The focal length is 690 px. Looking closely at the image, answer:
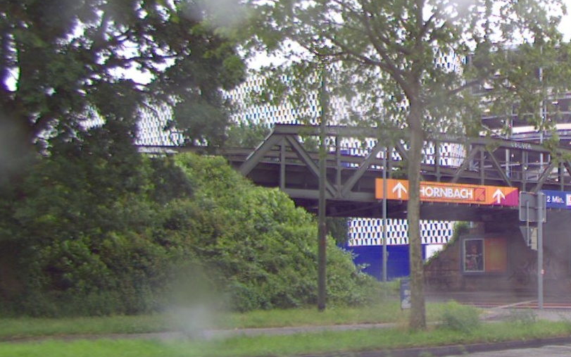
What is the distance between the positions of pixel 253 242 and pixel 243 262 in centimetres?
172

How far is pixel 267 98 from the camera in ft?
65.9

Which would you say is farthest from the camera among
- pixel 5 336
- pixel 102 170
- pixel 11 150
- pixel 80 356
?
pixel 11 150

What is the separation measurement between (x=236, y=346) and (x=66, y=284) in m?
12.9

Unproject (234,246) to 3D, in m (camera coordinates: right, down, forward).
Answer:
(-1.79, 2.43, 26.75)

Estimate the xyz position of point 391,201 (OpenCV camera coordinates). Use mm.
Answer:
(6422, 1258, 42097)

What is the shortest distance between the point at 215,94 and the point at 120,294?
23.0 feet

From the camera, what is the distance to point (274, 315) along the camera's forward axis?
19.7 metres

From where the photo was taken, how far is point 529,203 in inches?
1051

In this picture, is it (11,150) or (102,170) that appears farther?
(11,150)

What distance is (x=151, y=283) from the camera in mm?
24917

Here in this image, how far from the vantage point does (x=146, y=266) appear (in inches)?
1000

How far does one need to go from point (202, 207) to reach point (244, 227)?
5.98 feet

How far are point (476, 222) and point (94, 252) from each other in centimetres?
3211

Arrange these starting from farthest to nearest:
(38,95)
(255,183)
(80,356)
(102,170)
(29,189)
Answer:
(255,183), (29,189), (102,170), (38,95), (80,356)

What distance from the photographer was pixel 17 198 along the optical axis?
65.9ft

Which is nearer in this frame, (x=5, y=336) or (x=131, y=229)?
(x=5, y=336)

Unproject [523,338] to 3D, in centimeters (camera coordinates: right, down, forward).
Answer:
(504, 326, 1401)

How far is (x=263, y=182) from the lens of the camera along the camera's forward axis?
3471 cm

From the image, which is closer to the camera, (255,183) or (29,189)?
(29,189)

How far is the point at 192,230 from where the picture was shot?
2753 cm

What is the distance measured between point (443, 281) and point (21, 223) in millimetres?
35765

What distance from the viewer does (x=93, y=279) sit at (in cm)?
2477
